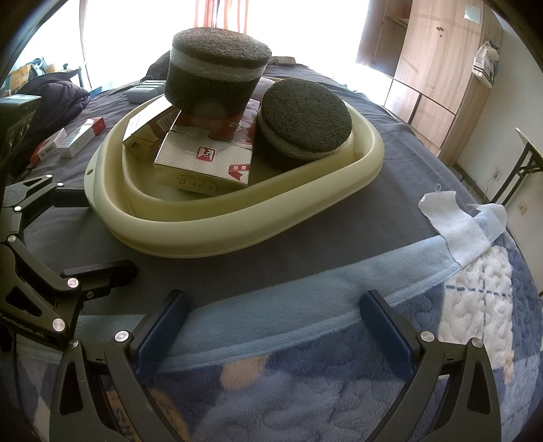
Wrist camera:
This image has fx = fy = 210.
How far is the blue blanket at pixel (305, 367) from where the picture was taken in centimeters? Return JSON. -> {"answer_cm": 9.1}
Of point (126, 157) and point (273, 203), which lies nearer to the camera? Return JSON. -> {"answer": "point (273, 203)"}
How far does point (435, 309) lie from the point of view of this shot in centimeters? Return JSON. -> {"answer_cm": 10.4}
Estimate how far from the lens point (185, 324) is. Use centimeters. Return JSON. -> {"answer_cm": 10.3}
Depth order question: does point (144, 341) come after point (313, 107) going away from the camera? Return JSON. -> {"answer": false}
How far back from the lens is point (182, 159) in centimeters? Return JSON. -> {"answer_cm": 11.2}
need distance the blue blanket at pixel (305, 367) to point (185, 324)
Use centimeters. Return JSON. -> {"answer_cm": 7.0}
